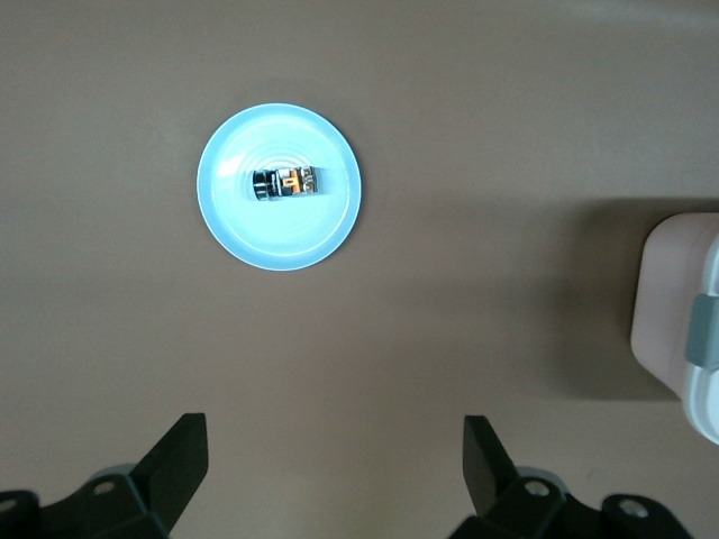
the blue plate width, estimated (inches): 7.3
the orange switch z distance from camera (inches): 18.5
